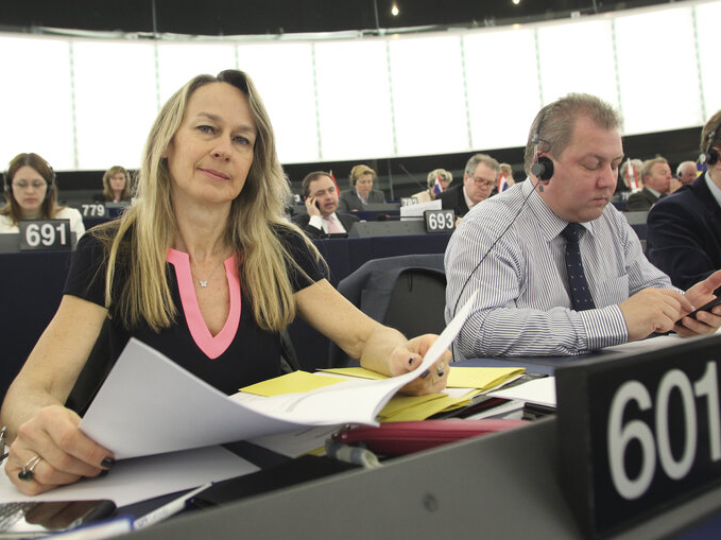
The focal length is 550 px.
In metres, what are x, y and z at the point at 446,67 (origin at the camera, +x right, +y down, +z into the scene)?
(1.40, -3.30, 8.95)

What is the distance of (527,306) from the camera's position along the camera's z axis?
140 cm

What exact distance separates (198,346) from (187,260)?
0.19m

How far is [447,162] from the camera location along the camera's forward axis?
908 cm

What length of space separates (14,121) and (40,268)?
6.66 meters

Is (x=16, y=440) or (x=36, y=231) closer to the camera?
(x=16, y=440)

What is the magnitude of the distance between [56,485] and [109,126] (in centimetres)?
866

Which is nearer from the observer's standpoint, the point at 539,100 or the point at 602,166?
the point at 602,166

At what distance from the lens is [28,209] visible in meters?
3.72

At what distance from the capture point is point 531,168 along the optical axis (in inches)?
59.0

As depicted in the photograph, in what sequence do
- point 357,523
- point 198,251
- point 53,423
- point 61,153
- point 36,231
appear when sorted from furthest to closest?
point 61,153, point 36,231, point 198,251, point 53,423, point 357,523

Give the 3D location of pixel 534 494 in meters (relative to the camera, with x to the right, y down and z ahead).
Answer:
(0.11, 0.15, 0.36)

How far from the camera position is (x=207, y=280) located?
1.21 m

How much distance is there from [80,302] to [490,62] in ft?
29.4

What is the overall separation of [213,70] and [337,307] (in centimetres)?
851

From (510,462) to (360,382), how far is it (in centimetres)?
39

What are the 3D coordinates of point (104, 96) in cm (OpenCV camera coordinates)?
(-373, -254, 818)

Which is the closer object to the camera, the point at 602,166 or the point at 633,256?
the point at 602,166

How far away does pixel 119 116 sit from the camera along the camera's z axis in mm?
8209

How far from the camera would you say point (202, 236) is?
4.11 ft

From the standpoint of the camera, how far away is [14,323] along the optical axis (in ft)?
7.41

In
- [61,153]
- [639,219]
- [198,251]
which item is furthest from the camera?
[61,153]

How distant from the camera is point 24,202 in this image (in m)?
3.70
